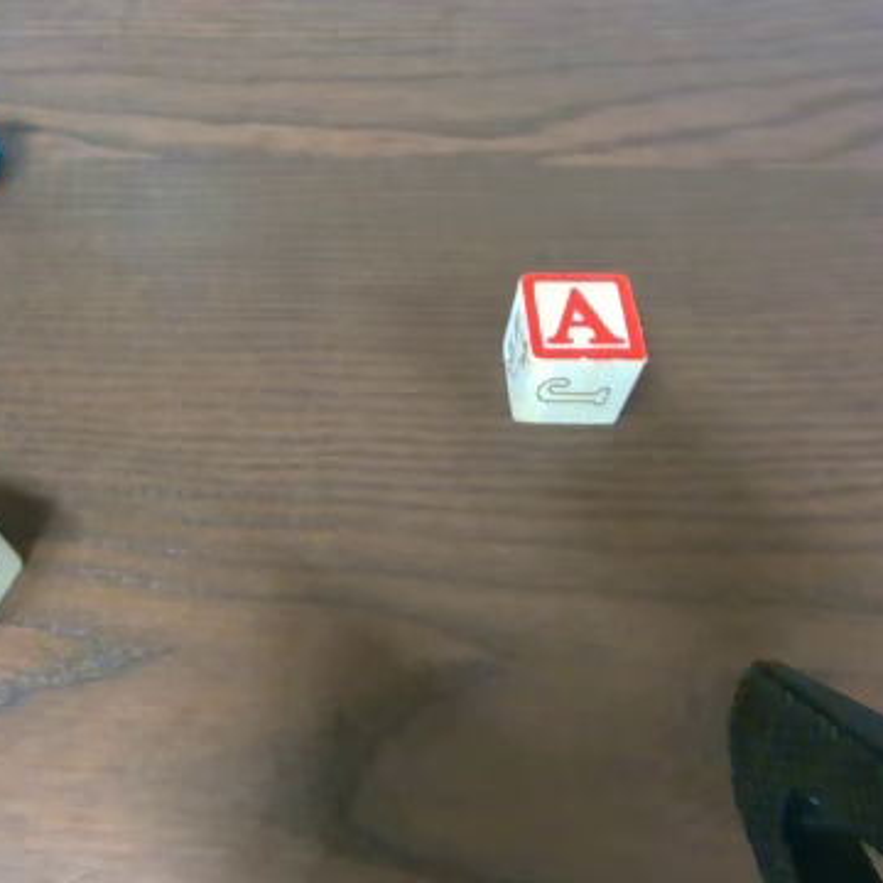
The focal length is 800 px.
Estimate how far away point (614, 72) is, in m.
0.31
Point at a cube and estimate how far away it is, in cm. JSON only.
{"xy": [575, 354], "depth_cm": 20.2}
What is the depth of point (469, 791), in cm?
17.6
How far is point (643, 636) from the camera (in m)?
0.19
